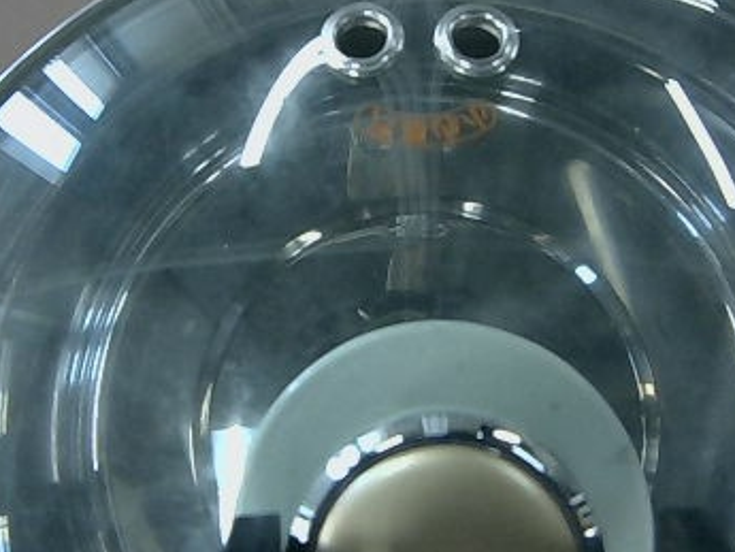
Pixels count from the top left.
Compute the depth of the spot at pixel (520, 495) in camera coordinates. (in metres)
~0.144 m

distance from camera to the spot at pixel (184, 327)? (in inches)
~8.6 in

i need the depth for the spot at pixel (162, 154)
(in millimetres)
~214 mm

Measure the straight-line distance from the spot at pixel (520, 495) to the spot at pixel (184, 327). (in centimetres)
~9.8 cm

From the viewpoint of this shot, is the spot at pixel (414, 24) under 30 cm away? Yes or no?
yes

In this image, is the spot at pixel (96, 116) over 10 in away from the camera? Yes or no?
no

